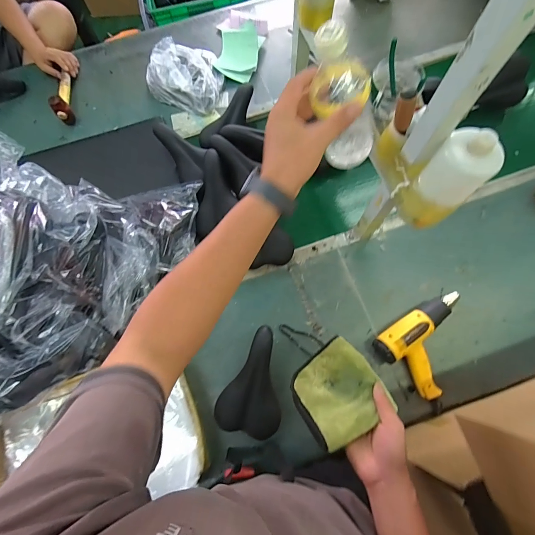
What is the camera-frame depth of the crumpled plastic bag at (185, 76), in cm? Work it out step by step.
Edges: (148, 63), (222, 91)
Physical span parallel to the image plane ≈ 27.8 cm
Apparent span = √((222 − 148)² + (91 − 63)²) = 79 px
Focal length ≈ 310 px
Distance = focal length × physical span / apparent span = 310 × 27.8 / 79 = 109.1 cm
